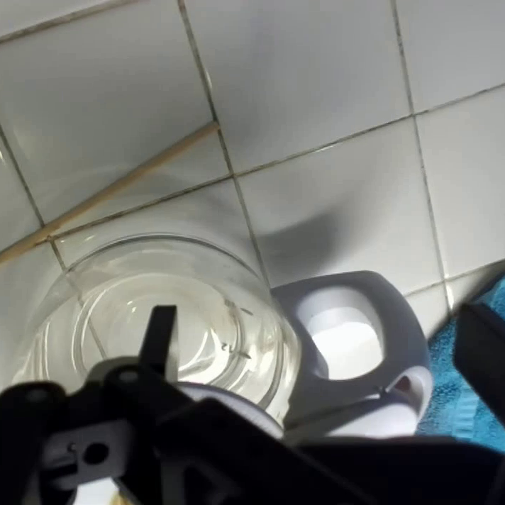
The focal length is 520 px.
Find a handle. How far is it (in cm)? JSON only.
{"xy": [323, 298], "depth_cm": 28.8}
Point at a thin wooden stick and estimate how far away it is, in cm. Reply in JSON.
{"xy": [23, 245], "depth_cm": 29.8}
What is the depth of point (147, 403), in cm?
10.5
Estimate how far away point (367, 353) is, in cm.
35.2
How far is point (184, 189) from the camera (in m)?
0.301
